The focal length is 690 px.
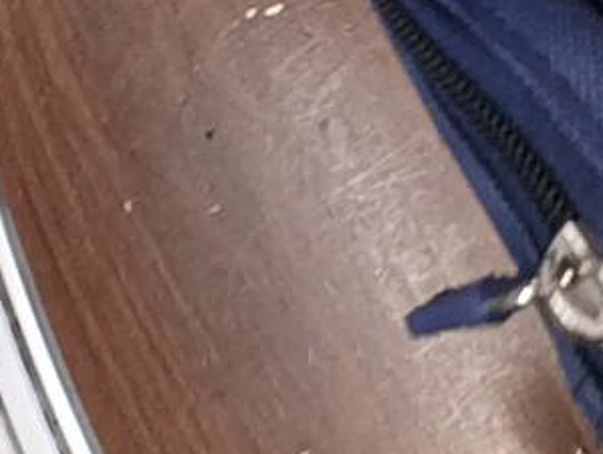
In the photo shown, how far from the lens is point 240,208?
168 mm

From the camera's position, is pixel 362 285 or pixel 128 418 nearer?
pixel 362 285

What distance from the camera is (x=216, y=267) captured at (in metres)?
0.17

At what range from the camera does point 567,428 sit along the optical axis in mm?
124

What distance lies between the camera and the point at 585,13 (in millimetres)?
71

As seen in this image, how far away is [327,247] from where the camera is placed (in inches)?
6.08

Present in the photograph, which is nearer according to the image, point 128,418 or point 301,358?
point 301,358

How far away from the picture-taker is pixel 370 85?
0.484ft

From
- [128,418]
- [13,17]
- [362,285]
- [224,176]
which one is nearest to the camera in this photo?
[362,285]

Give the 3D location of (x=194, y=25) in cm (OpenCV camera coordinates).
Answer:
(-2.9, -5.4, 17.7)

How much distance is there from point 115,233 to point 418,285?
0.313ft

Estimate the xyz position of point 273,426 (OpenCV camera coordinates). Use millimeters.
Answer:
(-7, 49, 165)

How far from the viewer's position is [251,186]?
0.546ft

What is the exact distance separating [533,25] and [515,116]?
0.037 ft

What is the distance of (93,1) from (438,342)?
147 millimetres

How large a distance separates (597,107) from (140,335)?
0.500 ft

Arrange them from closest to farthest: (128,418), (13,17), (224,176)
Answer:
(224,176) < (128,418) < (13,17)

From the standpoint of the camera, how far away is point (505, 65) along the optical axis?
7.4 cm

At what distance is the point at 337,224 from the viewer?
153 millimetres

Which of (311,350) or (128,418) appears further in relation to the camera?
(128,418)

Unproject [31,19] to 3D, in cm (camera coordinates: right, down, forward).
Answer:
(-9.6, -7.2, 22.2)

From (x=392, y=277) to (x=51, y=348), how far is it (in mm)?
128
